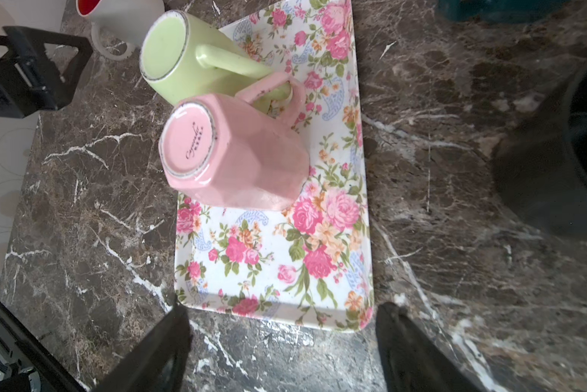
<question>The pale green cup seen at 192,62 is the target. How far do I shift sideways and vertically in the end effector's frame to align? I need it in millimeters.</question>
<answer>left by 70 millimeters / up by 72 millimeters</answer>
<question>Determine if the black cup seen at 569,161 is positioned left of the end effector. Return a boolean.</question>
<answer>false</answer>
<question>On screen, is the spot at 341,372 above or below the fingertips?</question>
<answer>below</answer>
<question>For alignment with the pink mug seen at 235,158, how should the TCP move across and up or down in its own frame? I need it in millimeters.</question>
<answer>left by 30 millimeters / up by 26 millimeters</answer>
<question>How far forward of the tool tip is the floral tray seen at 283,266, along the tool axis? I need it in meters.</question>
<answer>0.116 meters</answer>
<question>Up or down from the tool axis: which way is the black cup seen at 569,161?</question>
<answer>up</answer>
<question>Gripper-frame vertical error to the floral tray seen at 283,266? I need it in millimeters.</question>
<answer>down by 94 millimeters</answer>
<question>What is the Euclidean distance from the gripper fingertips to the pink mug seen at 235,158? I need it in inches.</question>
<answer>3.5 inches</answer>
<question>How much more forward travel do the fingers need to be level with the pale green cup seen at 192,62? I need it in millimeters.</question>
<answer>143 millimeters</answer>
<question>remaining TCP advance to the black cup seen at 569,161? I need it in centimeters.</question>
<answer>2.6 centimeters</answer>
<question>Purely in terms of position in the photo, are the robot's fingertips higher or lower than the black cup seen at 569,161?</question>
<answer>lower</answer>
